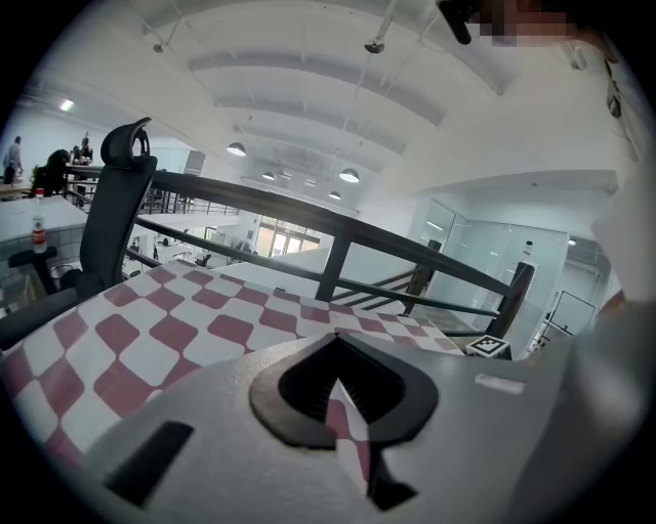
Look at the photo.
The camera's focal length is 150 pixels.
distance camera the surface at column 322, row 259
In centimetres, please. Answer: 213 centimetres.
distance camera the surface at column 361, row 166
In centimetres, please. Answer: 499 centimetres.
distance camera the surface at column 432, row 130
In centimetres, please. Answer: 245 centimetres.
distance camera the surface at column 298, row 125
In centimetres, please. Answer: 363 centimetres.
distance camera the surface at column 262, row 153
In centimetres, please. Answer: 517 centimetres.
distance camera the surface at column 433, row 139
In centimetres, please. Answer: 242 centimetres.
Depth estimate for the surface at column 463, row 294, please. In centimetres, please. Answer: 321 centimetres.
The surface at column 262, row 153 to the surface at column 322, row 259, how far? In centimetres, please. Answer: 588 centimetres.
